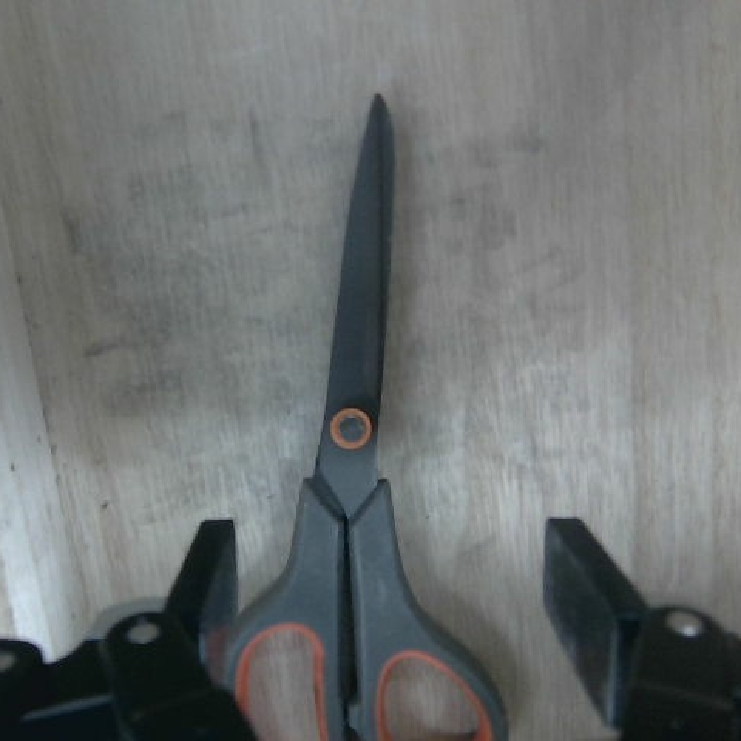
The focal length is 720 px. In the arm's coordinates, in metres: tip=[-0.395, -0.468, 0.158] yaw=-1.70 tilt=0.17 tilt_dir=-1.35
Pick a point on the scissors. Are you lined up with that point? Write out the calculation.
Scissors: pixel (340, 595)
Where the gripper would land: (371, 502)
Gap right in the picture ≈ -0.008 m
Gap up in the picture ≈ -0.025 m
Picture right, in the arm's axes = (cos(yaw), sin(yaw)) = (cos(-1.70), sin(-1.70)) = (-0.129, -0.992)
Picture up, in the arm's axes = (-sin(yaw), cos(yaw)) = (0.992, -0.129)
Move = gap right · picture right + gap up · picture up = -0.008 · (-0.129, -0.992) + (-0.025) · (0.992, -0.129) = (-0.024, 0.011) m
Target = tip + move = (-0.395, -0.468) + (-0.024, 0.011) = (-0.419, -0.457) m
Length of the move = √((-0.024)² + 0.011²) = 0.026 m
Lined up (within 0.02 m)? 0.026 ≥ 0.02, so no
